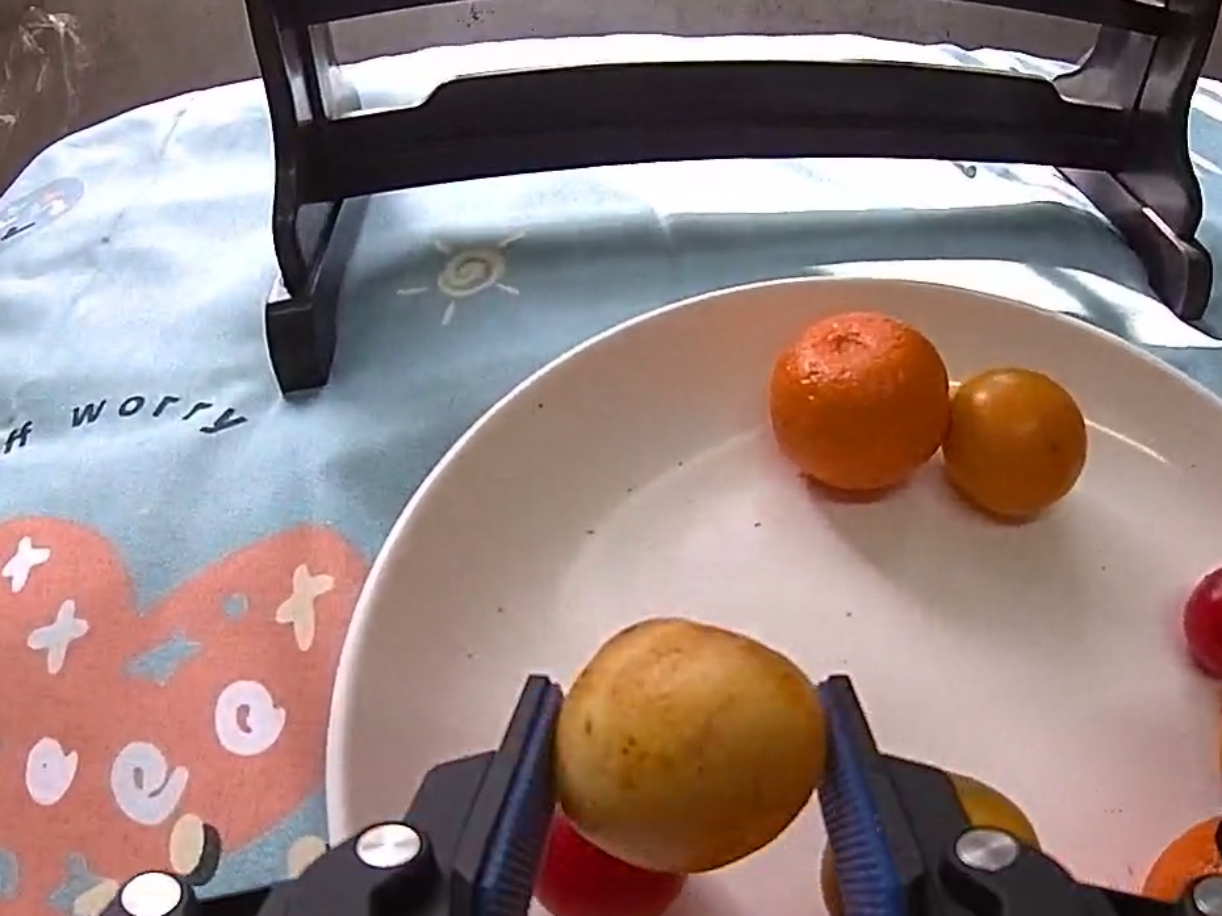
- the yellow fruit at (686, 749) width: 3.6 cm
- the light blue printed cloth z-depth: 16.8 cm
